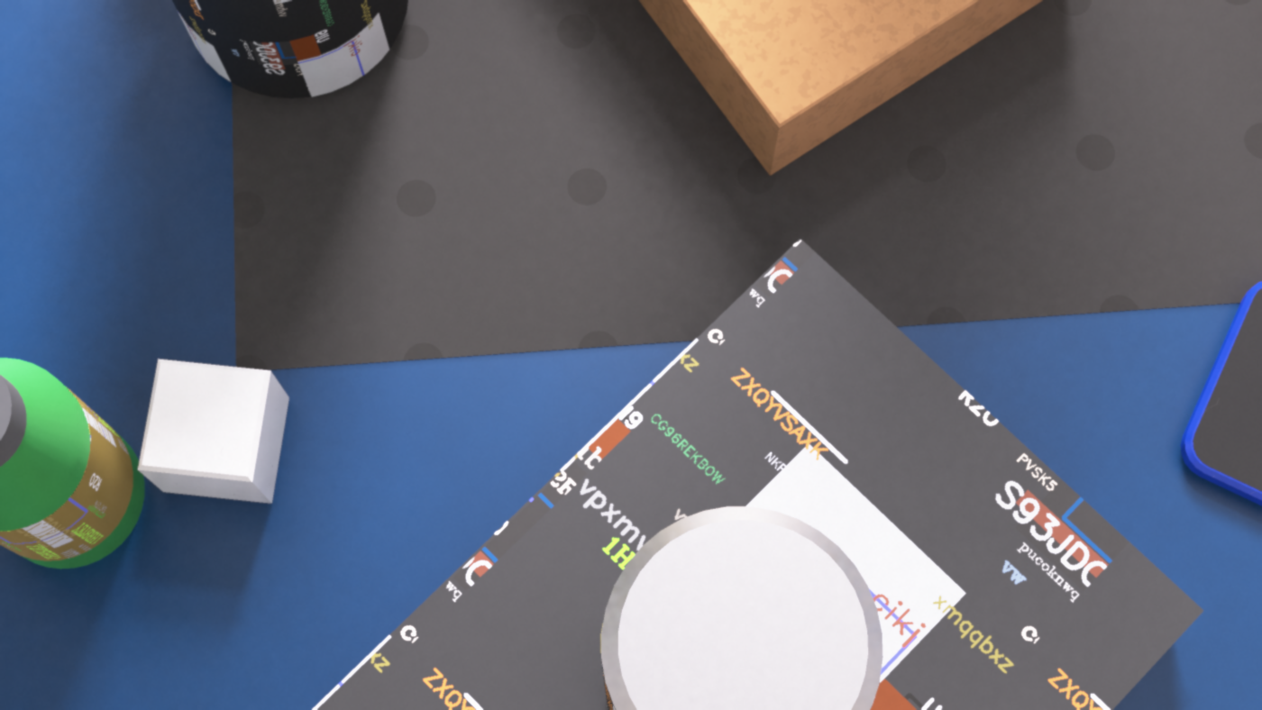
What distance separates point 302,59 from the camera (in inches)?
23.75

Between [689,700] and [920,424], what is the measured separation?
0.565 feet

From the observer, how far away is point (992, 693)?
21.86 inches

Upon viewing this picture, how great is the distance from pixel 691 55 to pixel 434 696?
226 millimetres

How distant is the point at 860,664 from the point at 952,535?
140 mm

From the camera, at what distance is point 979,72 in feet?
2.10

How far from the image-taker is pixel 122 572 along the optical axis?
0.59 metres

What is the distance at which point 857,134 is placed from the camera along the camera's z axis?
63.3 cm

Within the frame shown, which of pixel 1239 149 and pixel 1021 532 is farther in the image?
pixel 1239 149

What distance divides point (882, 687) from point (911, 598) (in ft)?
0.09

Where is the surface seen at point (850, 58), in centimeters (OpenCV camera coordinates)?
(6.9, -9.3, 59.4)

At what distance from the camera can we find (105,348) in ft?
2.01

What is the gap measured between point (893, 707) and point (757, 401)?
0.10 metres

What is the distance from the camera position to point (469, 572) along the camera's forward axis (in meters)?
0.56

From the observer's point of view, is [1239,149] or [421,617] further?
[1239,149]

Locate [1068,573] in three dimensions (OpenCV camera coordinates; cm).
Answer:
(13.1, 6.5, 56.5)

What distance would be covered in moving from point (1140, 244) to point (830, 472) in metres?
0.14

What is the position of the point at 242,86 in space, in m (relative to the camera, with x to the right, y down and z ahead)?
(-0.129, -0.090, 0.629)

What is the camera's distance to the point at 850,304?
23.16 inches

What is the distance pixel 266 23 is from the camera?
1.891 feet
